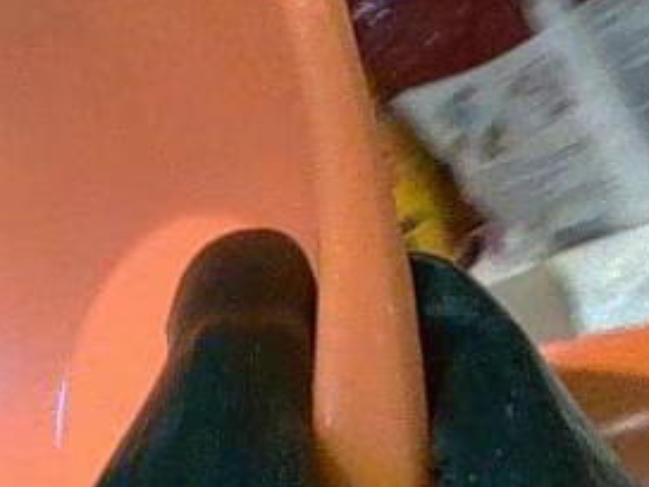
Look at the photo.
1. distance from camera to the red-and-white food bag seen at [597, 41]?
38.3 centimeters from the camera.
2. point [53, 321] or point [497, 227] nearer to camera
The nearer one is point [53, 321].
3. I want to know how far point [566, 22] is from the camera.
Close to 38.3 centimeters.
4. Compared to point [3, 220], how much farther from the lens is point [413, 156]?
Around 25.0 centimeters, I think.
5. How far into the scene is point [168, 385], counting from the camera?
6.9 centimeters.
